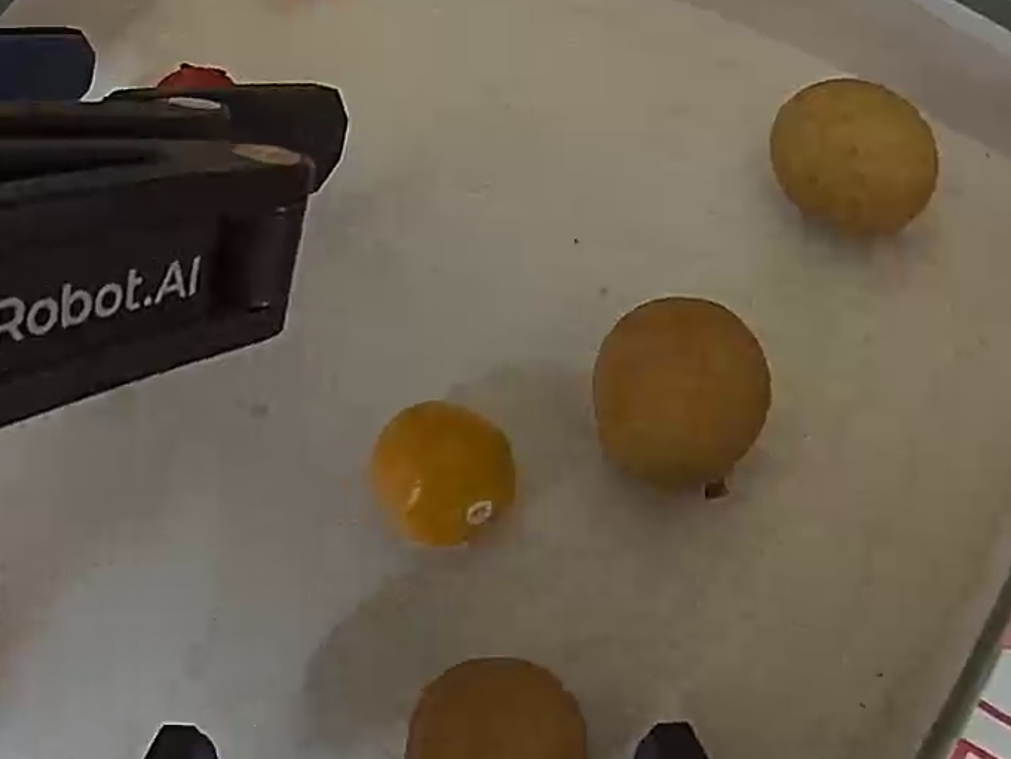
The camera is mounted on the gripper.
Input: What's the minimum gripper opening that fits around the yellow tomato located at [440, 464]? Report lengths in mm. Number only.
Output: 19
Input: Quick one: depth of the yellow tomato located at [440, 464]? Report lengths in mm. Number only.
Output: 126
